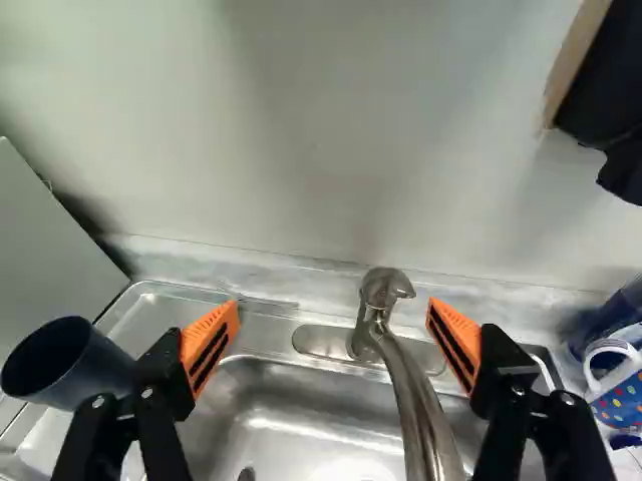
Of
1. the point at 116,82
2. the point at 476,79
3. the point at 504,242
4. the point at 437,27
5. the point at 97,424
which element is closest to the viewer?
the point at 97,424

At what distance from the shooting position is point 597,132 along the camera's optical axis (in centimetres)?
19.3

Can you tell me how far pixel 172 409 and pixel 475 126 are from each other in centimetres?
33.7

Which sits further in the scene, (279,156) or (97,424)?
(279,156)

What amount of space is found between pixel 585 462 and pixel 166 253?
1.860 ft

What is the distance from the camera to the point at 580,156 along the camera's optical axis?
254 millimetres

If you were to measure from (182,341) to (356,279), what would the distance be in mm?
326

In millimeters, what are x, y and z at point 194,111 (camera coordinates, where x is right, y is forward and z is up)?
(-166, 291, 169)

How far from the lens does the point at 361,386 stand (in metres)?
0.411

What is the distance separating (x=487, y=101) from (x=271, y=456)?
65.5cm

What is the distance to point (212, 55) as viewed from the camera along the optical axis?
0.809 ft

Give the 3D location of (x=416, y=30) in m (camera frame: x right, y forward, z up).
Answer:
(0.076, 0.207, 0.193)

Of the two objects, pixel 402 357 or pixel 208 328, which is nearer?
pixel 208 328

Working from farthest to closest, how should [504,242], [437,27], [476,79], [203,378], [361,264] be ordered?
1. [361,264]
2. [504,242]
3. [476,79]
4. [437,27]
5. [203,378]

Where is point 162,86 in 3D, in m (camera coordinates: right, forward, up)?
(-0.196, 0.276, 0.191)

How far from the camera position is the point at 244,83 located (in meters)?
0.261

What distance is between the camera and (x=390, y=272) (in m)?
0.284

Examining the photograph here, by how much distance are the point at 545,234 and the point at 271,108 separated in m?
0.396

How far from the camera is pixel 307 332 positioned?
0.436 meters

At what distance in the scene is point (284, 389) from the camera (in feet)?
1.556

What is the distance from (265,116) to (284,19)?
9.2cm

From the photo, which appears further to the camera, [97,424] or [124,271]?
[124,271]

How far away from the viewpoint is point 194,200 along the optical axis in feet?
1.293
